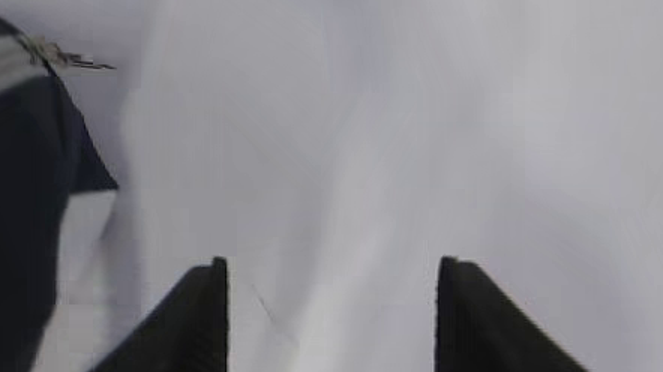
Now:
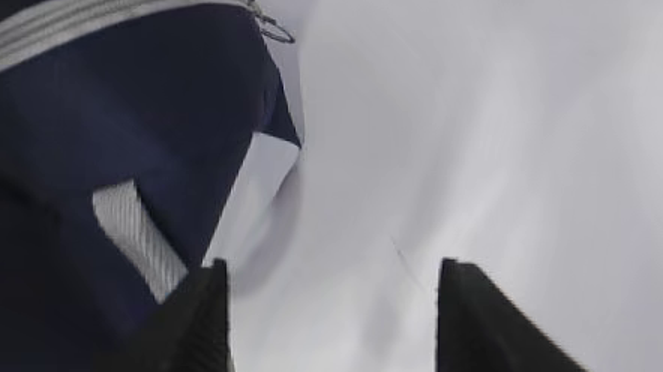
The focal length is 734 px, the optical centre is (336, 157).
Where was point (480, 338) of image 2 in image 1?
on the gripper
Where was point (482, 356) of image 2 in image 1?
on the gripper
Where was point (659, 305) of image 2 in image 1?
[580, 320]
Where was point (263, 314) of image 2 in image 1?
out of view
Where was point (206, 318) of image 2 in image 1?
on the gripper
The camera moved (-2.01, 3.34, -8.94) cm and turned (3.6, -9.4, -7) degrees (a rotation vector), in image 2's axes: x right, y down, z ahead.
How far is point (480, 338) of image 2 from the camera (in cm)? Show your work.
Same point in image 1: it moves with the camera, so can't triangulate
Depth by eye ≈ 9.3 cm
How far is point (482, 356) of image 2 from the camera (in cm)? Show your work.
Same point in image 1: it moves with the camera, so can't triangulate
Depth by eye ≈ 9.2 cm
